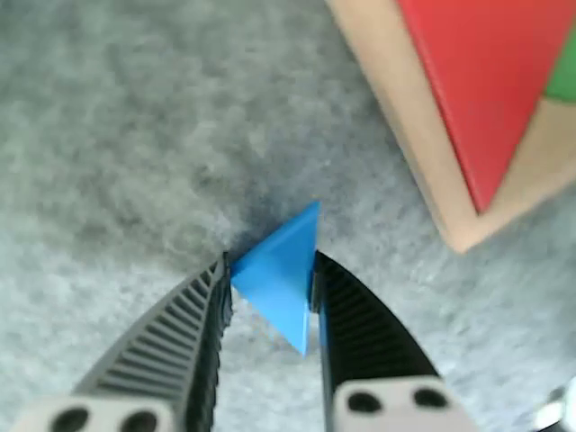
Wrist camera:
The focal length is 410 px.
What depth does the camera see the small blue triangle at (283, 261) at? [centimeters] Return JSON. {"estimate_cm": 12}
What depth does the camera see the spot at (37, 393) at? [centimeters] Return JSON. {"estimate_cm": 13}
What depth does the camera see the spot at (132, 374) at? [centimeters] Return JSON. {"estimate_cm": 8}
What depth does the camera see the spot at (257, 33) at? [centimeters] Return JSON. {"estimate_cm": 9}
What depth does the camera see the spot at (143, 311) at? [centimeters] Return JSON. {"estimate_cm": 12}
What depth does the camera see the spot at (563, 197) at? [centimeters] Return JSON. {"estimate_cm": 14}
